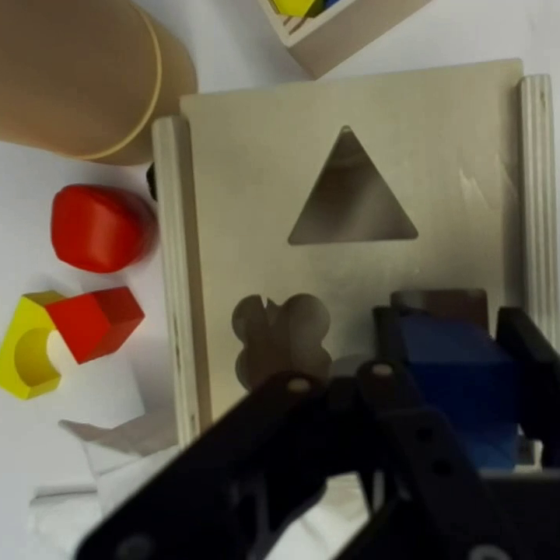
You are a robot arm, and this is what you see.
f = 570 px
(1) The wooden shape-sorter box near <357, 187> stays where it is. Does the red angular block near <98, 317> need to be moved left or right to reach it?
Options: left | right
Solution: right
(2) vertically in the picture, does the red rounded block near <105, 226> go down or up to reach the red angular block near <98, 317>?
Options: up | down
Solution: down
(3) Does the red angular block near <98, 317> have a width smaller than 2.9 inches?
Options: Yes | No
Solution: Yes
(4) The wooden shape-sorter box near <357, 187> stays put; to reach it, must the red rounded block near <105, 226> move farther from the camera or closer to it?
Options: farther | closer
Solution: closer
